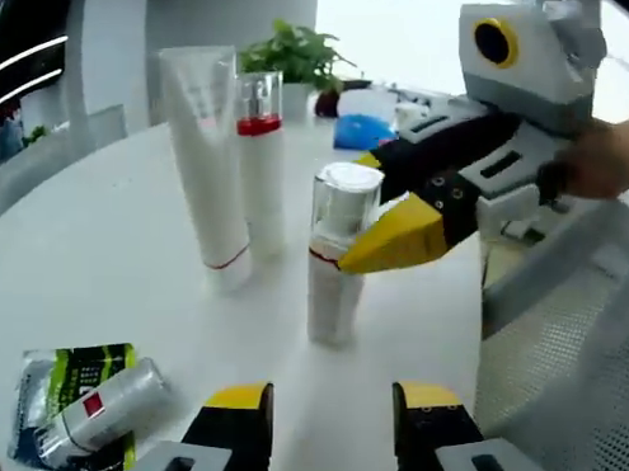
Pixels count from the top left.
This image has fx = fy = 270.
| the spot at (320, 160) camera distance | 493 mm |
| the spot at (252, 244) camera distance | 243 mm |
| the spot at (256, 241) camera distance | 243 mm |
| the spot at (447, 337) camera distance | 185 mm |
| the spot at (168, 212) camera distance | 326 mm |
| the spot at (116, 172) camera distance | 484 mm |
| 3D distance between the spot at (168, 212) and the spot at (252, 244) | 168 mm |
